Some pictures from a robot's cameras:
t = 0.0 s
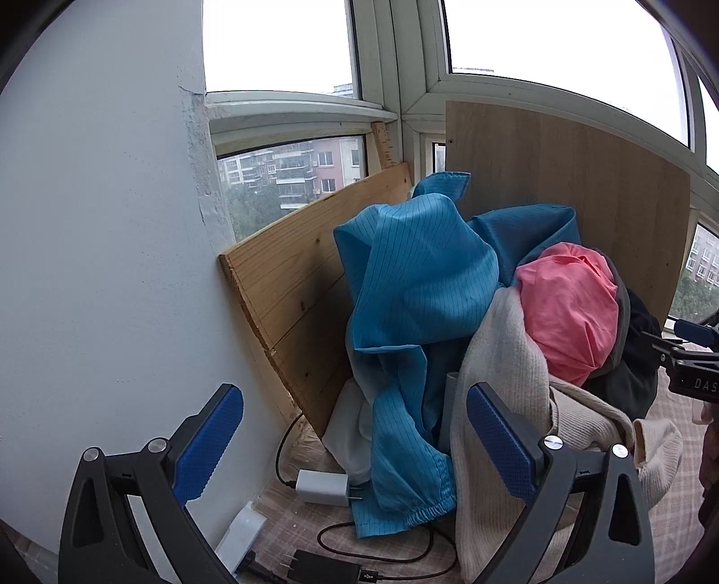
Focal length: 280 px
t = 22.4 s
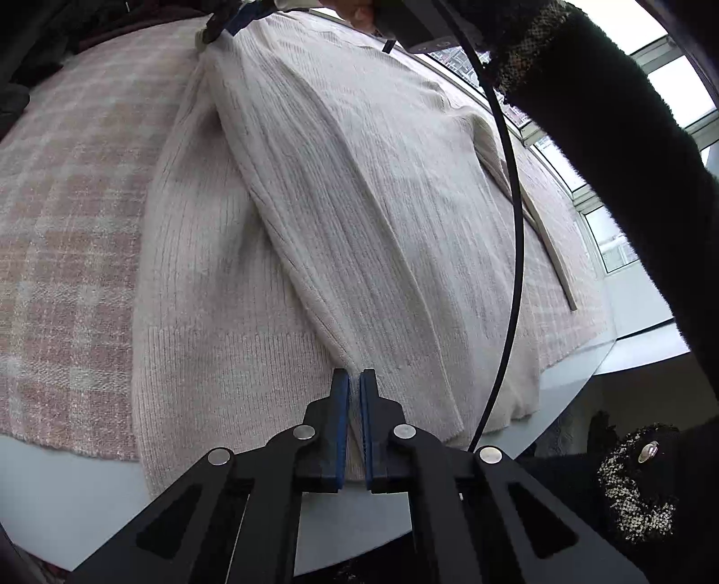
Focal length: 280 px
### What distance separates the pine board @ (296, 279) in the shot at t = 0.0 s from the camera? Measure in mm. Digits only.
251

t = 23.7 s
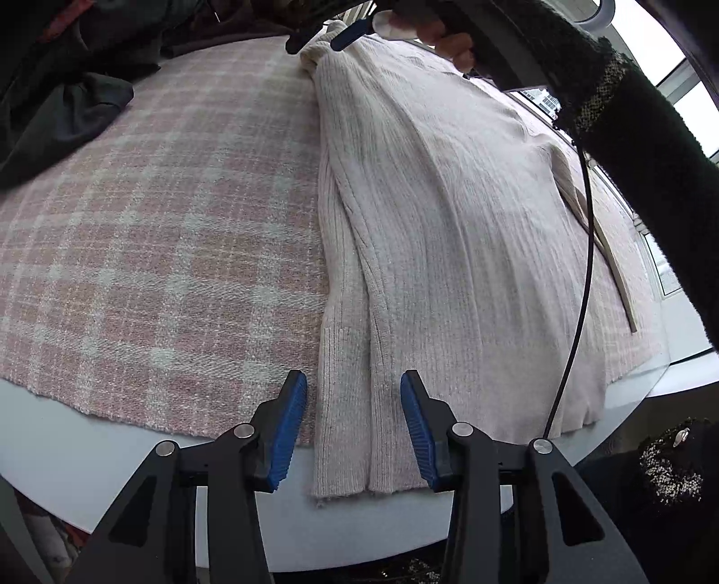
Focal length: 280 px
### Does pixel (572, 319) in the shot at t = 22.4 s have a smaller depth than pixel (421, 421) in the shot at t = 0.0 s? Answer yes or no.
No.

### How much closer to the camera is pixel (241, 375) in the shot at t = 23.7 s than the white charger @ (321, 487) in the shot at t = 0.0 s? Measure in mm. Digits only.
123

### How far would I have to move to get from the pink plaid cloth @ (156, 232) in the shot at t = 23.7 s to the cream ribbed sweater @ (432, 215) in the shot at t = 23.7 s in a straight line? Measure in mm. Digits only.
174

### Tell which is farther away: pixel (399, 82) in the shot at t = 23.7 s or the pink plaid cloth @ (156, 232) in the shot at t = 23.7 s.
pixel (399, 82) in the shot at t = 23.7 s

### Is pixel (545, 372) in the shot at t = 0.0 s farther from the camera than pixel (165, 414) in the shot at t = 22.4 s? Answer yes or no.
Yes.

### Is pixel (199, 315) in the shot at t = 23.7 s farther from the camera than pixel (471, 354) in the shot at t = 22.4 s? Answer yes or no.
No.

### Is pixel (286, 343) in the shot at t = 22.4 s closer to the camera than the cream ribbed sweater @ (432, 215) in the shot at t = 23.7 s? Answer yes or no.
Yes.

